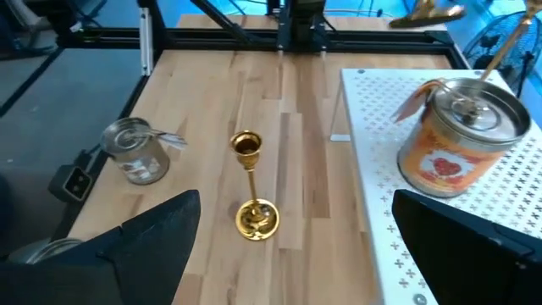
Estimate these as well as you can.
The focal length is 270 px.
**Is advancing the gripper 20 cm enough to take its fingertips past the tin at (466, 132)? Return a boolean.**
true

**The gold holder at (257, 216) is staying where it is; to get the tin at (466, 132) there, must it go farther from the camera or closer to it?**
farther

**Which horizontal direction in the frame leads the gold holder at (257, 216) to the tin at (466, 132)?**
right

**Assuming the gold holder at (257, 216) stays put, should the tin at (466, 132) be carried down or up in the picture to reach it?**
down

